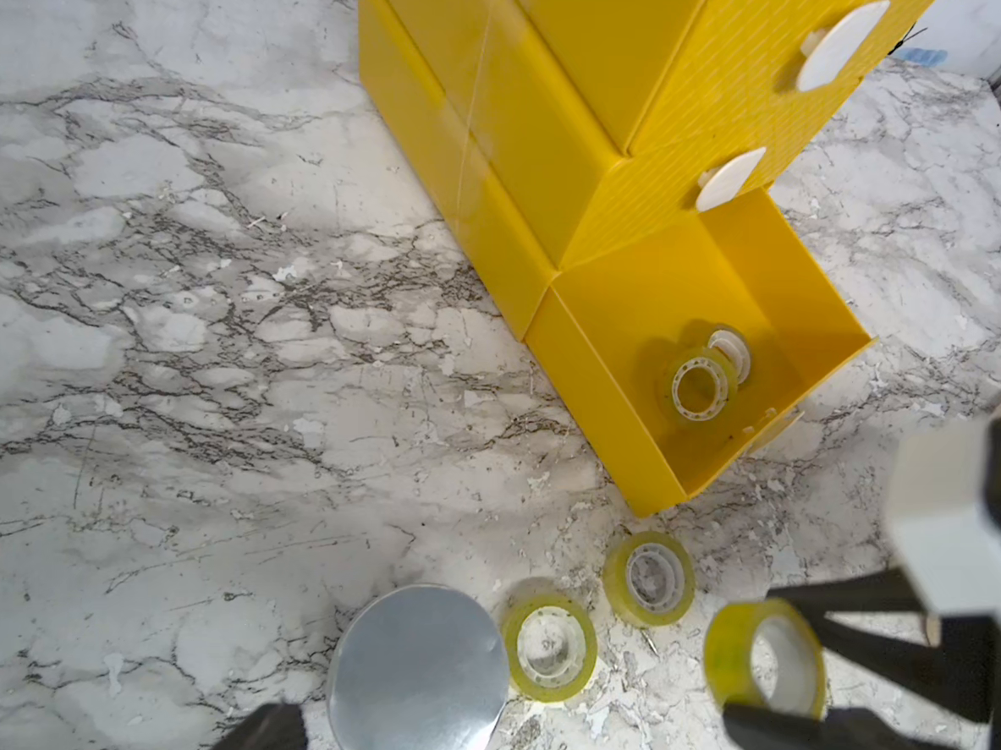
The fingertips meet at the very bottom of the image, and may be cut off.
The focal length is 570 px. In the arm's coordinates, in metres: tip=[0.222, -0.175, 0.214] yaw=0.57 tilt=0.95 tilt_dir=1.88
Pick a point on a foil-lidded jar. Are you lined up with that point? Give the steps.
Foil-lidded jar: at (416, 683)
Spot straight below the gripper: (444, 712)
Error right in the picture ≈ -0.010 m
Error up in the picture ≈ 0.008 m
Picture right, in the arm's axes = (cos(yaw), sin(yaw)) = (cos(0.57), sin(0.57)) = (0.842, 0.540)
Picture up, in the arm's axes = (-sin(yaw), cos(yaw)) = (-0.540, 0.842)
Move = error right × picture right + error up × picture up = -0.010 × (0.842, 0.540) + 0.008 × (-0.540, 0.842) = (-0.013, 0.001) m
New position = tip + move = (0.222, -0.175) + (-0.013, 0.001) = (0.209, -0.174) m
Distance to move = √((-0.013)² + 0.001²) = 0.013 m
Lined up (within 0.02 m)? 0.013 < 0.02, so yes
